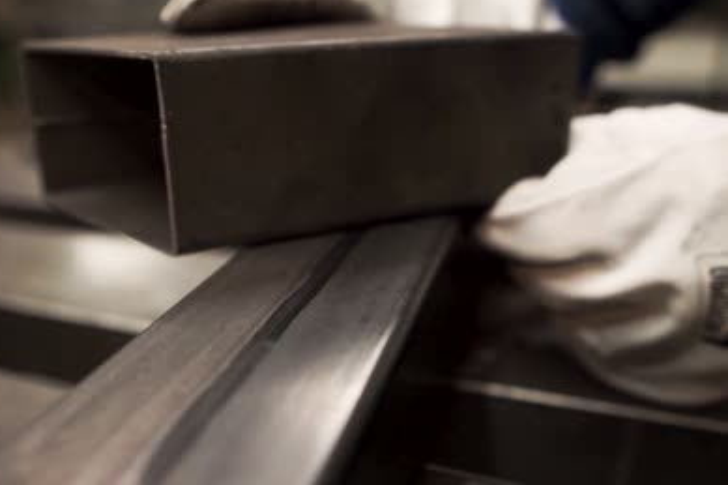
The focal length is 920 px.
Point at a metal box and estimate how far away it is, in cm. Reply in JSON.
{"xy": [291, 126], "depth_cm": 32.6}
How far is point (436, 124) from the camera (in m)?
0.352
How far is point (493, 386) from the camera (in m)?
0.373
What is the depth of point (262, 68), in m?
0.314
